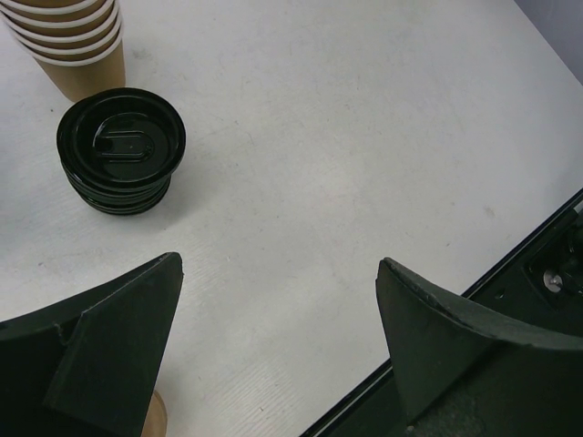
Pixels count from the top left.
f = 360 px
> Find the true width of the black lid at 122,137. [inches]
About 3.9 in.
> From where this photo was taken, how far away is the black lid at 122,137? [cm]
About 29.5 cm.
